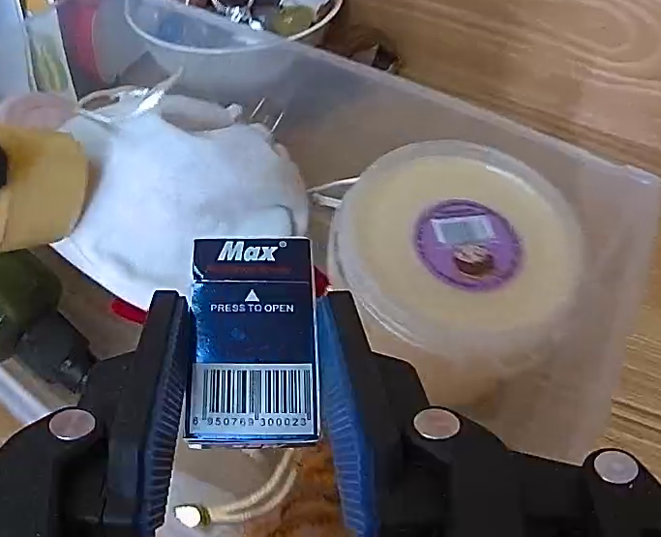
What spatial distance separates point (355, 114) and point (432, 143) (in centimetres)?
6.4

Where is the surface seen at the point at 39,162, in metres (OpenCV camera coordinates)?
(-0.079, -0.027, 0.147)

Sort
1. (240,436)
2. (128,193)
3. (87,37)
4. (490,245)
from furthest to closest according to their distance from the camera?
(87,37)
(128,193)
(490,245)
(240,436)

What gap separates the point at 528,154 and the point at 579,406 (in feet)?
0.290

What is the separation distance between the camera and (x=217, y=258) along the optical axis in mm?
126

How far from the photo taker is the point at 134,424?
7.7cm

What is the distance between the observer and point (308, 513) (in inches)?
7.03

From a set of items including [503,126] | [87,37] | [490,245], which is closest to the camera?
[490,245]

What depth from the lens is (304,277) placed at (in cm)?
12.6

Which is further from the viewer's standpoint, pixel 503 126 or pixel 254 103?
pixel 254 103

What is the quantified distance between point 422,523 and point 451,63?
28.8 centimetres

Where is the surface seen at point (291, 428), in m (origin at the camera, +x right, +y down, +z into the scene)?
(-0.007, 0.031, 0.113)

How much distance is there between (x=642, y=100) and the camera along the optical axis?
281mm

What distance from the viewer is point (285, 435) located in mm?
113

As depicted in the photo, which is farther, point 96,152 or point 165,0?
point 165,0

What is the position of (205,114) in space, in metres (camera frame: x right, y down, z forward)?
(-0.042, -0.052, 0.193)

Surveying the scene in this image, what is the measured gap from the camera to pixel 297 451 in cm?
18.4

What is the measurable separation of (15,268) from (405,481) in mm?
161

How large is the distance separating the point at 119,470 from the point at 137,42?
9.47 inches

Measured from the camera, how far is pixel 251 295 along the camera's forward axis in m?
0.122

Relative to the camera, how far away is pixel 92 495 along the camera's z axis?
0.069m

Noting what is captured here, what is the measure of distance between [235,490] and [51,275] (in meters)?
0.098

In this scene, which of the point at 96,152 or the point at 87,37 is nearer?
the point at 96,152
